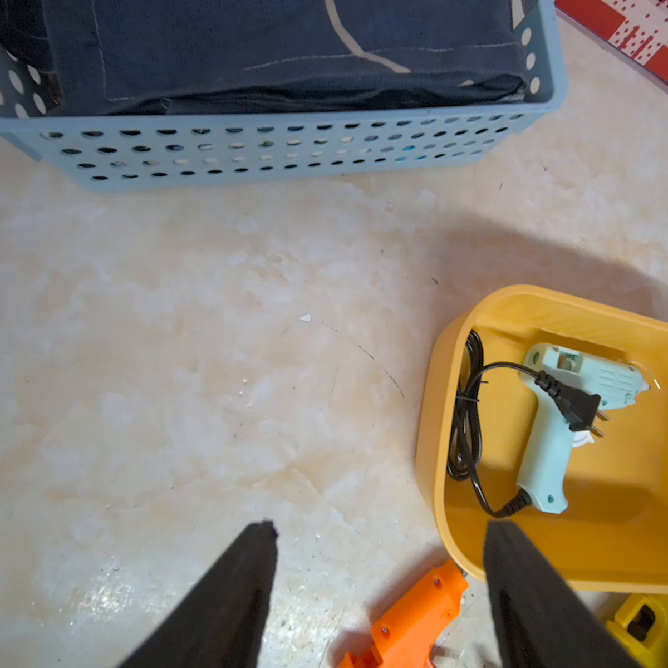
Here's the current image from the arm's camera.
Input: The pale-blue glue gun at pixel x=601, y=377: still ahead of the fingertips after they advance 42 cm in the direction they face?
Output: No.
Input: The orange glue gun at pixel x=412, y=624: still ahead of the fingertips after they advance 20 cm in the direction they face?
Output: No.
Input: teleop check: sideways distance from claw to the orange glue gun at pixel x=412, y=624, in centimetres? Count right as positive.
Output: +2.2
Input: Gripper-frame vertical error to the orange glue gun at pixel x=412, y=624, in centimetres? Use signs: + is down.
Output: +17.8
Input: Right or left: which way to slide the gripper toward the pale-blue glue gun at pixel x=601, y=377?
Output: right
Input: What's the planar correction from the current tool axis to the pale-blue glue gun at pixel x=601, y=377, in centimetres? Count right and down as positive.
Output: (+16.8, +6.9)
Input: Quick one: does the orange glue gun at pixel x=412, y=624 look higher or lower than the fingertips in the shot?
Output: Lower.
